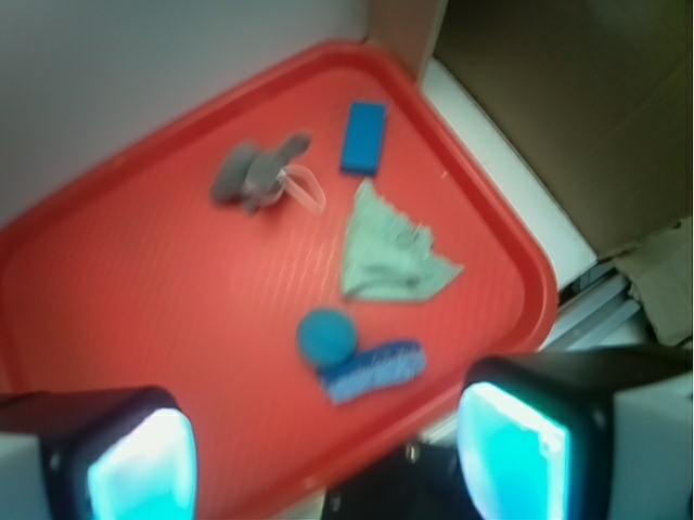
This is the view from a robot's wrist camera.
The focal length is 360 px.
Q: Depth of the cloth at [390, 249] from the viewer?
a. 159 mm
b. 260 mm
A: b. 260 mm
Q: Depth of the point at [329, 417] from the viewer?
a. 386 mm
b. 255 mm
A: b. 255 mm
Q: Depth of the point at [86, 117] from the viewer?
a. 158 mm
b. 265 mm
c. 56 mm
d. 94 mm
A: b. 265 mm
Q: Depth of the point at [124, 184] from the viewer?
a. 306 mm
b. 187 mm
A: a. 306 mm
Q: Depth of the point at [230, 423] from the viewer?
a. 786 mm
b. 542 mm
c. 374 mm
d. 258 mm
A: d. 258 mm
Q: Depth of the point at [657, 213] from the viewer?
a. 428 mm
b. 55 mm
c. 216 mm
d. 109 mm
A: c. 216 mm
